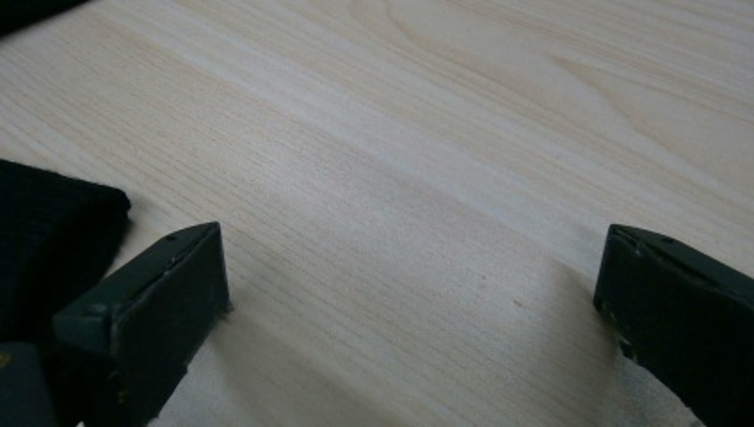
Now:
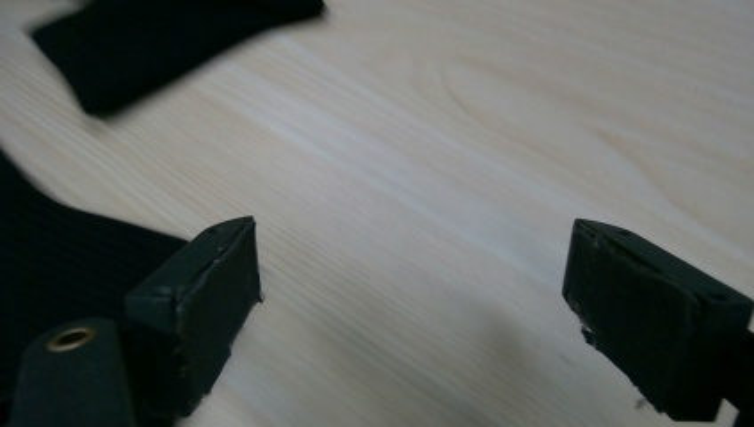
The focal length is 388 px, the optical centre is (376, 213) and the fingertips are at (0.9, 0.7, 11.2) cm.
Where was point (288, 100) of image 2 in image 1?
[206, 26]
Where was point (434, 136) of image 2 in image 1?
[375, 64]
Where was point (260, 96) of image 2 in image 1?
[172, 22]
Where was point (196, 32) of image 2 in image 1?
out of view
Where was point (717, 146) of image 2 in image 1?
[687, 73]
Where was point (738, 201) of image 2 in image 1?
[712, 129]
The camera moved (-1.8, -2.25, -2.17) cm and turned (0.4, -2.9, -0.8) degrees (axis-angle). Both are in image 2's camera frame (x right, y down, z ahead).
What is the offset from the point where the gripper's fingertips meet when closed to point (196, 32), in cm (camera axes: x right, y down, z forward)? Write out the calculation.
Same point in image 1: out of view, so can't triangulate
Depth by eye ≈ 18.9 cm
Right of the camera = (x − centre x) × depth / focal length = (196 − 376) × 18.9 / 388 = -8.8 cm
Down from the camera = (y − centre y) × depth / focal length = (32 − 213) × 18.9 / 388 = -8.8 cm
Offset = (right, down, depth) − fingertips = (-8.8, -8.8, 18.9) − (0.9, 0.7, 11.2) = (-9.7, -9.5, 7.7) cm
Between the fingers? no
